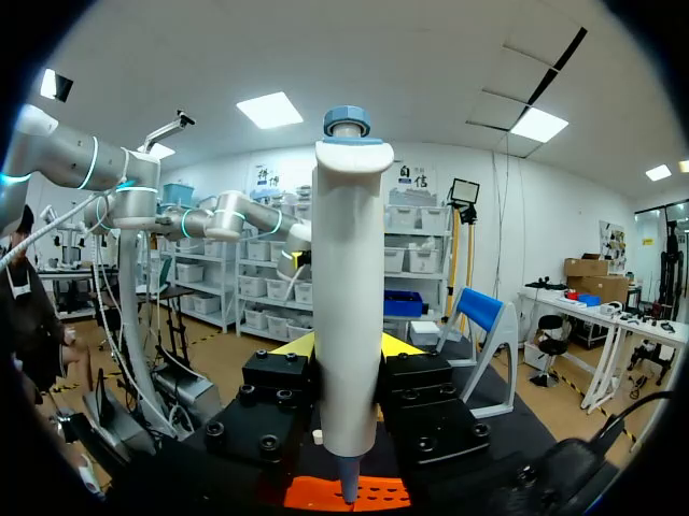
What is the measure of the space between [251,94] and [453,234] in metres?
2.452

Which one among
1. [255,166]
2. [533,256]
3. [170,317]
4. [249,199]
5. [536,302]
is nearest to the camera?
[249,199]

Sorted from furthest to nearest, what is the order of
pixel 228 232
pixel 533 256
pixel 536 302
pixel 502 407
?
pixel 533 256
pixel 536 302
pixel 228 232
pixel 502 407

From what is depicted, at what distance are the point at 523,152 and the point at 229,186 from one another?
4.433 m

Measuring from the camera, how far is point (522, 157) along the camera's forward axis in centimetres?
238.8

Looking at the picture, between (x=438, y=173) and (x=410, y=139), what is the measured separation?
582 mm

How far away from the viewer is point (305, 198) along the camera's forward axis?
2.341 metres

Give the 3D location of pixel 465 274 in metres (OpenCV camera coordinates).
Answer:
(1.400, 0.282, 2.475)

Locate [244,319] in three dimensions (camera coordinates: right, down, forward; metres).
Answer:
(-1.396, 0.918, 2.717)

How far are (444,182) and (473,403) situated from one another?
268.4 centimetres

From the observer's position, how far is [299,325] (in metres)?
2.365

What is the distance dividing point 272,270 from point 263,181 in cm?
130.6

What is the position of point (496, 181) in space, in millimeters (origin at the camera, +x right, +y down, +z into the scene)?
(1977, -941, 2475)

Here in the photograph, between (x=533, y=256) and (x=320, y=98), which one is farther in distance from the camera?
(x=533, y=256)

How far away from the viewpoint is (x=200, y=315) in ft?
8.460

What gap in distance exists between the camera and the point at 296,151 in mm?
2968

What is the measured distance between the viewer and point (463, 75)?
130.0cm

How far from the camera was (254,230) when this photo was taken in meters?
2.881

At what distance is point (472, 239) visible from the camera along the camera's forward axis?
2.142 metres

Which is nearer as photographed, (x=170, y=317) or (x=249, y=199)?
(x=249, y=199)

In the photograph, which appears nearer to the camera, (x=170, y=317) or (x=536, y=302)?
(x=170, y=317)

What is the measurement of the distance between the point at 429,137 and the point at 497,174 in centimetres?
108.4

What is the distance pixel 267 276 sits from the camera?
2.848m
